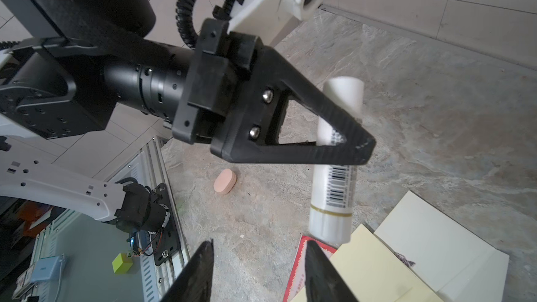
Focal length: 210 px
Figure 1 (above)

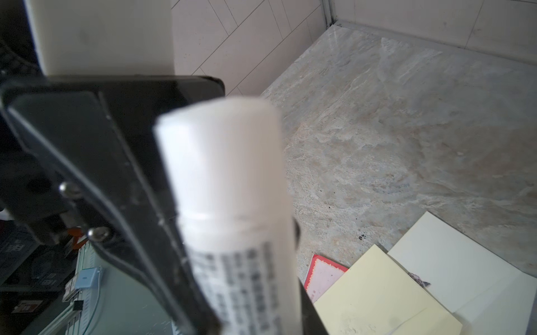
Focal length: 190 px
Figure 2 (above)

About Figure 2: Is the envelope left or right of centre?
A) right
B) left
A)
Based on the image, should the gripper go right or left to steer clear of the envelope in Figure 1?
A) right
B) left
B)
